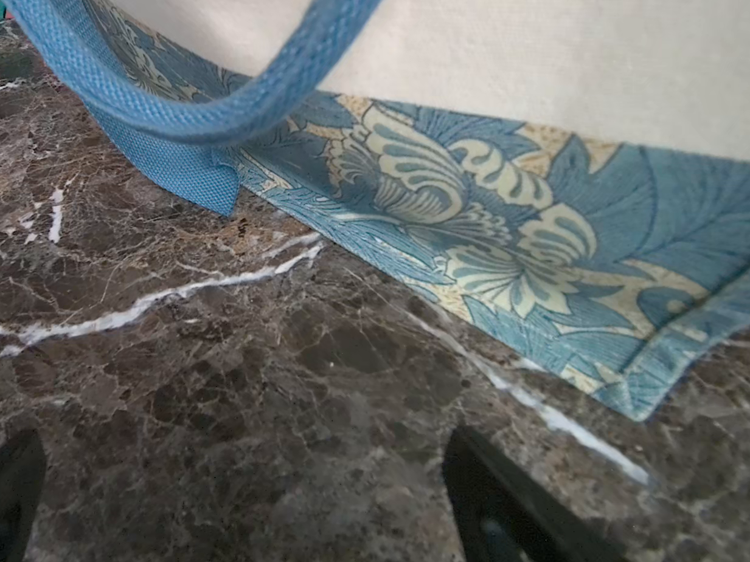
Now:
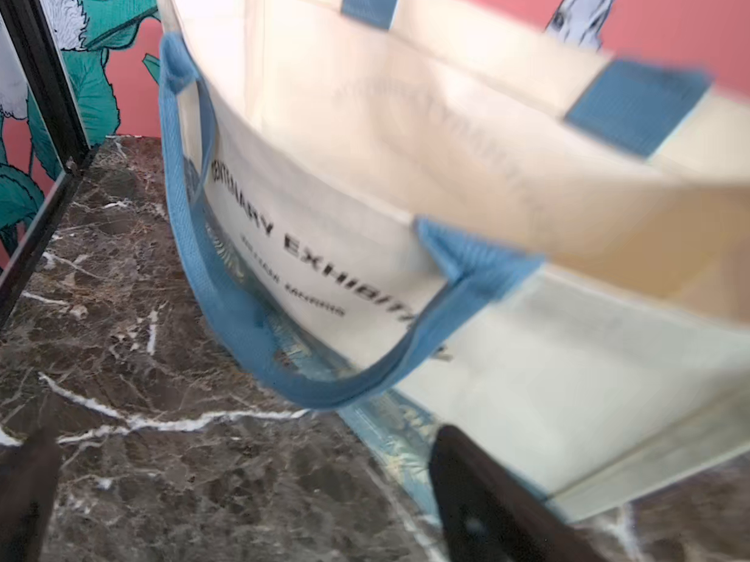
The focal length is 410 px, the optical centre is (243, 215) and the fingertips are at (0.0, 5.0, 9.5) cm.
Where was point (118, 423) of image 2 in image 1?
[5, 341]
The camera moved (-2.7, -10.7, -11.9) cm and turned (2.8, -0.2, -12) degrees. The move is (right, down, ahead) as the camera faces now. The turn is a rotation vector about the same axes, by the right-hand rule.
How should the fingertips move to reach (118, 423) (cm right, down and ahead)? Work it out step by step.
Same point in image 1: (5, 341)
Lens distortion: small
Without the rotation = (5, 341) rotated by (-2.8, 0.2, 12) degrees = (-20, 310)
Shift in x = -20 - 118 = -138 px
Pixels from centre = -20 - 243 = -263 px
Depth = (focal length * move right - pixels from centre * move ahead) / shift = (410 * (-2.7) - (-263) * (-11.9)) / (-138) = (-1107 - 3129.7) / (-138) = -4236.7 / (-138) = 30.7 cm
Right of the camera ≈ -9.3 cm
Down from the camera ≈ 14.6 cm
From the fingertips = (right, down, depth) - fingertips = (-9.3, 14.6, 30.7) - (0.0, 5.0, 9.5) = (-9.3, 9.6, 21.2) cm
If I closed now, would that point be between the fingertips? no
